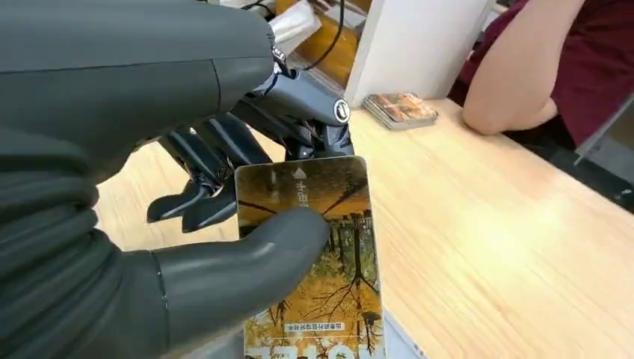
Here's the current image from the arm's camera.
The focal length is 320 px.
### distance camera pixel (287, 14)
39.9 cm

